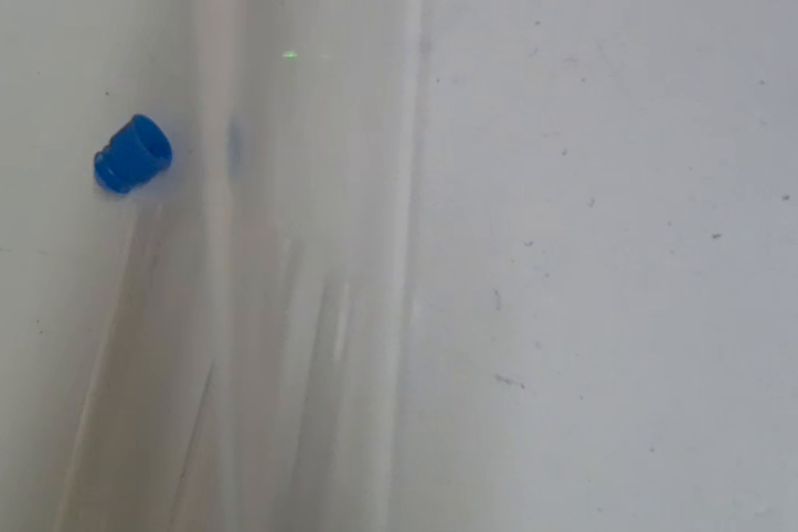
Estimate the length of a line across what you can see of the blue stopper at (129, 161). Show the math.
Real span: about 2.3 cm
Edges: (101, 187), (164, 132)
Span in pixels = sqrt((164 - 101)^2 + (187 - 132)^2) = 84 px
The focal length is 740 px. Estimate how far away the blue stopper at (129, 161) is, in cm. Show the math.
Distance from the camera = focal length * real span / span in pixels = 740 * 2.3 / 84 = 20.3 cm
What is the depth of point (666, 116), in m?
0.17
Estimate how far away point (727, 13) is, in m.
0.17
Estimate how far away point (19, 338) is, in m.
0.23
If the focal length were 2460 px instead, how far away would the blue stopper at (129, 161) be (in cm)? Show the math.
Distance from the camera = focal length * real span / span in pixels = 2460 * 2.3 / 84 = 67.4 cm
